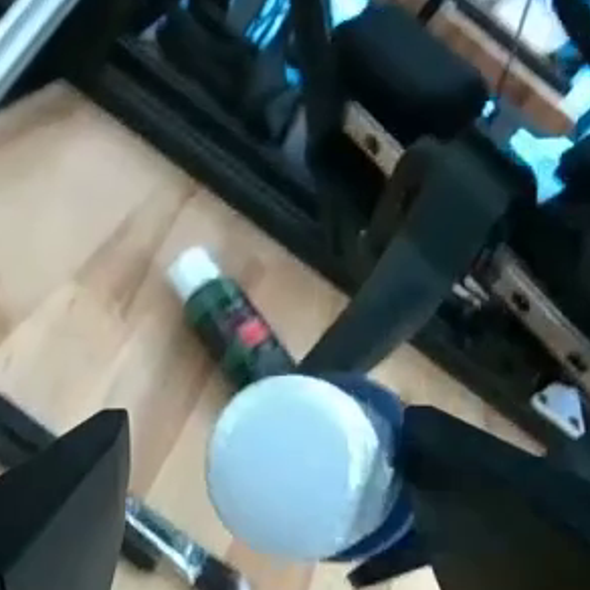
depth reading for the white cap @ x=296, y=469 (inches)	3.8
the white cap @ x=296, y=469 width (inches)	1.0
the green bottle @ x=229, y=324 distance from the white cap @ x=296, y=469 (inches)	9.7
